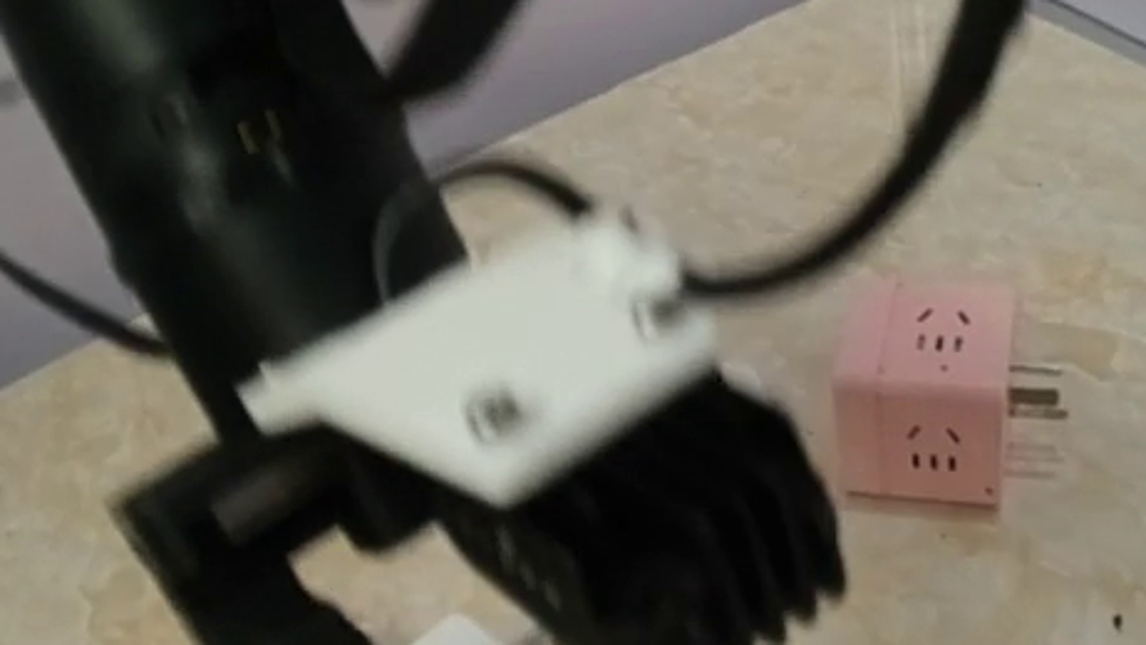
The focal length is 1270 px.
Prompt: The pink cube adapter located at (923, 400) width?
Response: 58 mm

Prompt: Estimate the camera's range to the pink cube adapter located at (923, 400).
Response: 419 mm

